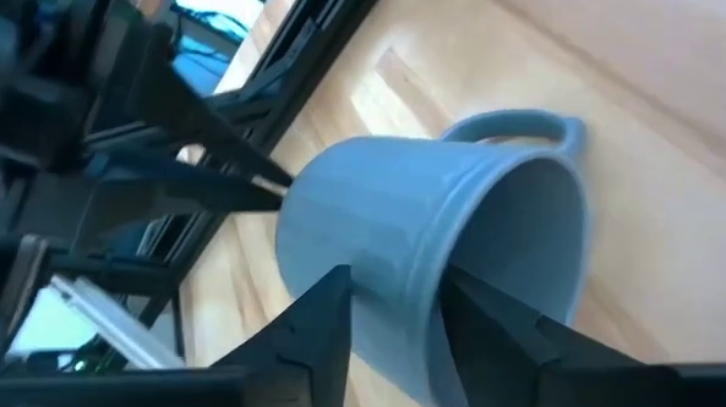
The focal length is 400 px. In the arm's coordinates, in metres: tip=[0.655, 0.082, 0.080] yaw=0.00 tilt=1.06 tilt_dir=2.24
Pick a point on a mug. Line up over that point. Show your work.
Mug: at (407, 207)
Spot straight below the gripper: (406, 280)
Offset right in the image ≈ 0.008 m
Offset up in the image ≈ 0.017 m
Image right, in the arm's axes = (cos(yaw), sin(yaw)) = (cos(0.00), sin(0.00)) = (1.000, 0.000)
Image up, in the arm's axes = (-sin(yaw), cos(yaw)) = (0.000, 1.000)
Move = offset right × image right + offset up × image up = 0.008 × (1.000, 0.000) + 0.017 × (0.000, 1.000) = (0.008, 0.017) m
Goal = tip + move = (0.655, 0.082) + (0.008, 0.017) = (0.663, 0.099) m
Length of the move = √(0.008² + 0.017²) = 0.019 m
Lined up before moving (within 0.02 m)? 0.019 < 0.02, so yes
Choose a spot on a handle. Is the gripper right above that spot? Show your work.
Handle: at (505, 122)
Spot straight below the gripper: (406, 280)
Offset right in the image ≈ 0.005 m
Offset up in the image ≈ 0.080 m
Image right, in the arm's axes = (cos(yaw), sin(yaw)) = (cos(0.00), sin(0.00)) = (1.000, 0.000)
Image up, in the arm's axes = (-sin(yaw), cos(yaw)) = (0.000, 1.000)
Move = offset right × image right + offset up × image up = 0.005 × (1.000, 0.000) + 0.080 × (0.000, 1.000) = (0.005, 0.080) m
Goal = tip + move = (0.655, 0.082) + (0.005, 0.080) = (0.660, 0.162) m
Length of the move = √(0.005² + 0.080²) = 0.080 m
Lined up (within 0.02 m)? 0.080 ≥ 0.02, so no
